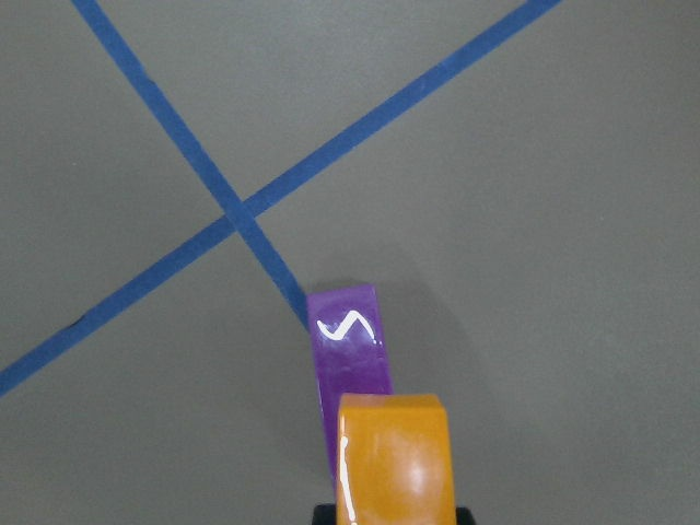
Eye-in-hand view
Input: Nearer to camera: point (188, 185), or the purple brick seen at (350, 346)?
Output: The purple brick seen at (350, 346)
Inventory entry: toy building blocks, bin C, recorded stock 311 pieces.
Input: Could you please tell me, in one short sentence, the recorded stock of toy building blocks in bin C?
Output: The recorded stock is 311 pieces.
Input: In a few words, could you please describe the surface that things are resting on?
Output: Plain grey surface with blue lines
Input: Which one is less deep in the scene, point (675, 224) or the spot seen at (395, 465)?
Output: The spot seen at (395, 465)
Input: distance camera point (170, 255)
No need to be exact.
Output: 0.24 m
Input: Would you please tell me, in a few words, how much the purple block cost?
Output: Can't tell from the photo
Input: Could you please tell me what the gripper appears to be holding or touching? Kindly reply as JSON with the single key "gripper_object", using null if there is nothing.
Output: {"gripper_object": "orange block"}
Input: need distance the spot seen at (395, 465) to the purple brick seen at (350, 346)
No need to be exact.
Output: 0.08 m
